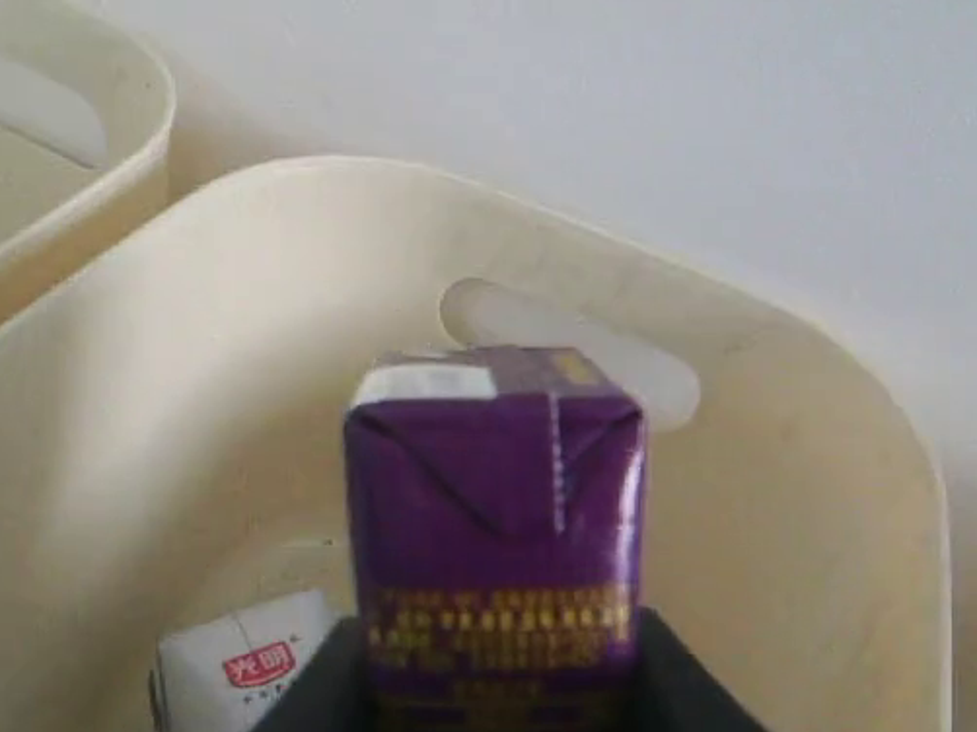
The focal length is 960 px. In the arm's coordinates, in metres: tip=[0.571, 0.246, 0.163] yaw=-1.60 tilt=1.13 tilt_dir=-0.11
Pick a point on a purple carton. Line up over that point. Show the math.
Purple carton: pixel (495, 565)
Spot straight below the gripper: (491, 681)
Error right in the image ≈ -0.008 m
Error up in the image ≈ -0.010 m, after correcting for the viewing angle (in raw pixels, the point is above the landing spot)
Image right, in the arm's axes = (cos(yaw), sin(yaw)) = (cos(-1.60), sin(-1.60)) = (-0.029, -1.000)
Image up, in the arm's axes = (-sin(yaw), cos(yaw)) = (1.000, -0.029)
Move = error right * image right + error up * image up = -0.008 * (-0.029, -1.000) + (-0.010) * (1.000, -0.029) = (-0.010, 0.008) m
Goal = tip + move = (0.571, 0.246) + (-0.010, 0.008) = (0.561, 0.254) m
Length of the move = sqrt((-0.010)^2 + 0.008^2) = 0.013 m
Lined up before moving (within 0.02 m)? 0.013 < 0.02, so yes
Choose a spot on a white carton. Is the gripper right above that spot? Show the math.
White carton: pixel (236, 678)
Spot straight below the gripper: (491, 681)
Error right in the image ≈ -0.041 m
Error up in the image ≈ 0.060 m
Image right, in the arm's axes = (cos(yaw), sin(yaw)) = (cos(-1.60), sin(-1.60)) = (-0.029, -1.000)
Image up, in the arm's axes = (-sin(yaw), cos(yaw)) = (1.000, -0.029)
Move = error right * image right + error up * image up = -0.041 * (-0.029, -1.000) + 0.060 * (1.000, -0.029) = (0.061, 0.039) m
Goal = tip + move = (0.571, 0.246) + (0.061, 0.039) = (0.632, 0.285) m
Length of the move = sqrt(0.061^2 + 0.039^2) = 0.072 m
Lined up (within 0.02 m)? 0.072 >= 0.02, so no
